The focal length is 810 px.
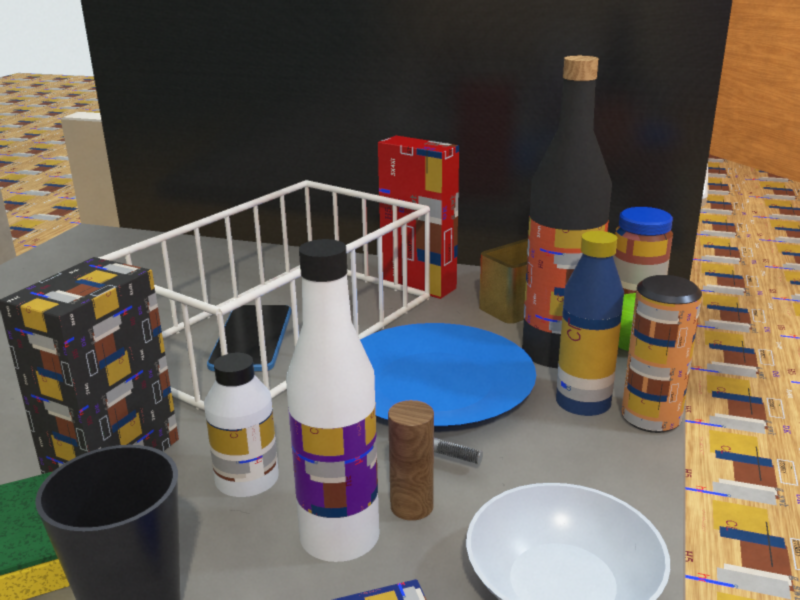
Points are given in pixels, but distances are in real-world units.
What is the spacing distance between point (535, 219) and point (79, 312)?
42.0 cm

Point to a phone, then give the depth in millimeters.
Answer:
[248, 336], 880 millimeters

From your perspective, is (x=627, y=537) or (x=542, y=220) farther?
(x=542, y=220)

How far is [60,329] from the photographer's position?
1.901 ft

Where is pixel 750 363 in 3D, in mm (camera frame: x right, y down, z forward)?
(876, 159, 2019)

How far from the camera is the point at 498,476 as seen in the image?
0.67 metres

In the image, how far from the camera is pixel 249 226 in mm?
1275

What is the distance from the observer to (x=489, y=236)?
1.16 metres

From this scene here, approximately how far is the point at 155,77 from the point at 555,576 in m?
0.97

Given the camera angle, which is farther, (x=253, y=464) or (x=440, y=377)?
(x=440, y=377)

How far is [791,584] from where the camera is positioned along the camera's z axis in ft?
4.45

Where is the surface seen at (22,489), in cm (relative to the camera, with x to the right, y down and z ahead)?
(-28.5, 14.3, 61.0)

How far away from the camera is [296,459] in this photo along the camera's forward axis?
1.837 ft

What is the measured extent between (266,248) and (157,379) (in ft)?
1.56

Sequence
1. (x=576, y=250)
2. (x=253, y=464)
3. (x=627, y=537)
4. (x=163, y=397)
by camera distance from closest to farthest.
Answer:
(x=627, y=537) < (x=253, y=464) < (x=163, y=397) < (x=576, y=250)

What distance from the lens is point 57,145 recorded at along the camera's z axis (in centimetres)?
408.5

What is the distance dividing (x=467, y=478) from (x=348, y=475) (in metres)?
0.15

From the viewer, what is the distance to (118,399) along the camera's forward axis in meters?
0.64
